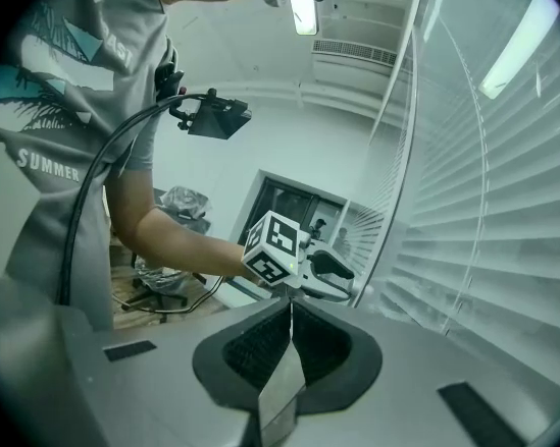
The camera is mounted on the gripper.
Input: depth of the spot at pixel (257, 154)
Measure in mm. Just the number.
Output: 1850
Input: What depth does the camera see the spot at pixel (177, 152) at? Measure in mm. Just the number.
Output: 2265
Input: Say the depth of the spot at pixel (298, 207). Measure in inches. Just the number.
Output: 72.1
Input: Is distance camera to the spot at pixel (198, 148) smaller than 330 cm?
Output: yes
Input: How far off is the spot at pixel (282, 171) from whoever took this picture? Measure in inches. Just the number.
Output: 68.3
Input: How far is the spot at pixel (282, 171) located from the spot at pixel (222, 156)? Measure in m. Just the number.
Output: 0.920
